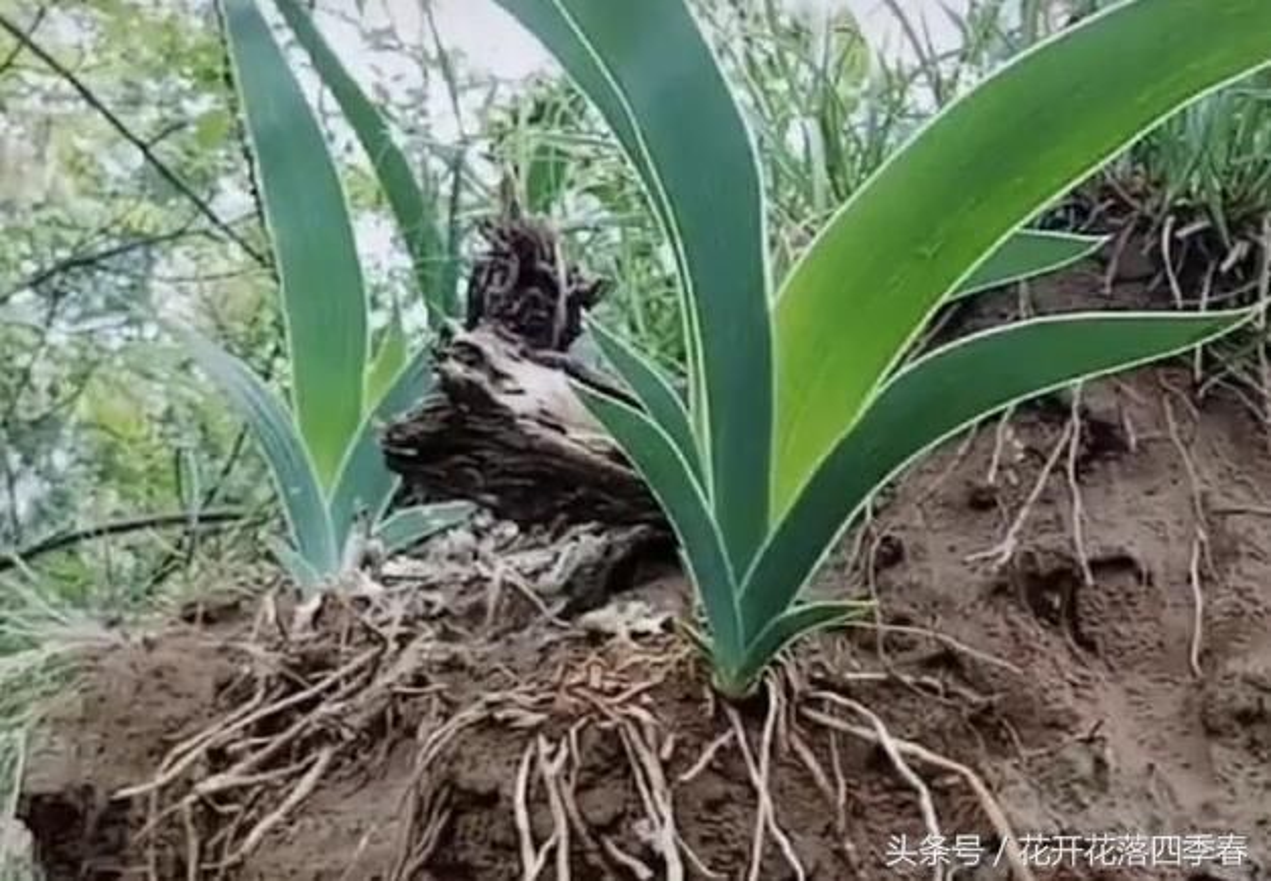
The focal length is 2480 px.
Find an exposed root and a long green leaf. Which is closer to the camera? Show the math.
Exposed root: at (1196, 540), depth ≈ 104.5 cm
Long green leaf: at (949, 413), depth ≈ 93.4 cm
Comparison: 93.4 < 104.5
Closer: long green leaf
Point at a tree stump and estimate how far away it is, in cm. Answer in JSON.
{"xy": [520, 400], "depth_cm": 106.0}
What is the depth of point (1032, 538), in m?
1.043
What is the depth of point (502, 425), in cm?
105.6
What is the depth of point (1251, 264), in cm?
109.6
